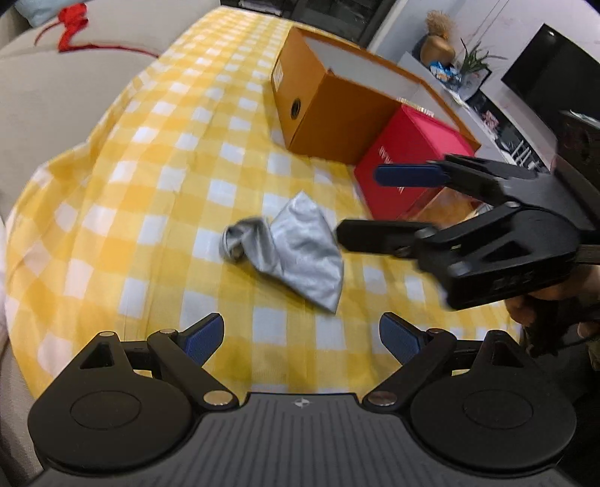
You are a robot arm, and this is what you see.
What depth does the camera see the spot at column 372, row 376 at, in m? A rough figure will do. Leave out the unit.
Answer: 0.22
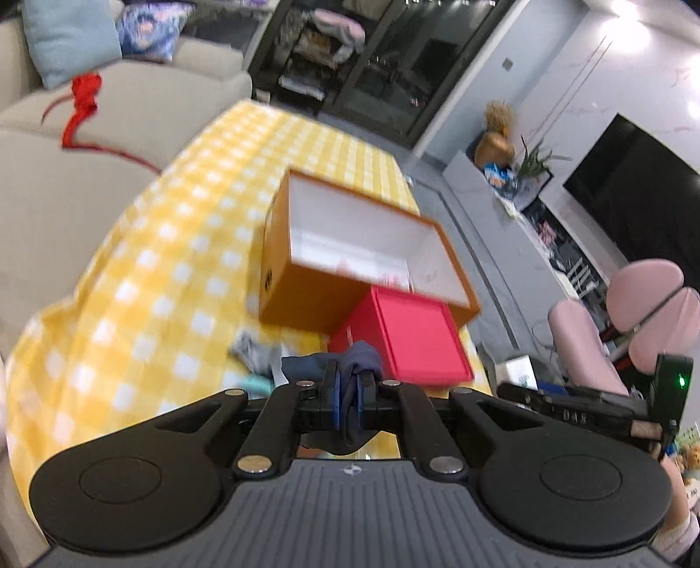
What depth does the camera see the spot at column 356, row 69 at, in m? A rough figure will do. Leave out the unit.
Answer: 2.22
